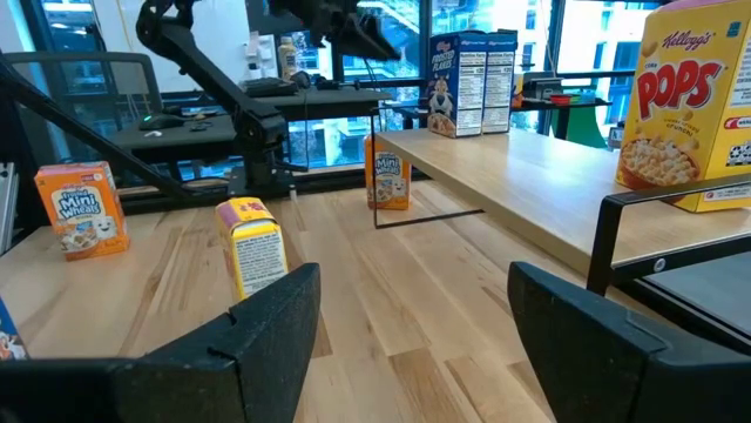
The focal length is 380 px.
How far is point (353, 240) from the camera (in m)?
0.557
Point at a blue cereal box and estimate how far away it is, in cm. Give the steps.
Location: (458, 64)
Edge pixels: (452, 136), (458, 32)
Size in pixels = √((458 − 452)² + (136 − 32)²) = 104 px
True size ≈ 12.0 cm
Depth = focal length × true size / size in pixels = 380 × 12.0 / 104 = 43.8 cm
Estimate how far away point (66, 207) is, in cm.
48.7
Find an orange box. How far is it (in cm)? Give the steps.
Location: (76, 188)
Edge pixels: (69, 164), (97, 256)
Size in pixels = √((97 − 69)² + (256 − 164)²) = 96 px
True size ≈ 12.7 cm
Depth = focal length × true size / size in pixels = 380 × 12.7 / 96 = 50.3 cm
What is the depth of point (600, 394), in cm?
6.7
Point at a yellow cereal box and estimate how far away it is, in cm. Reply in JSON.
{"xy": [687, 135], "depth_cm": 23.6}
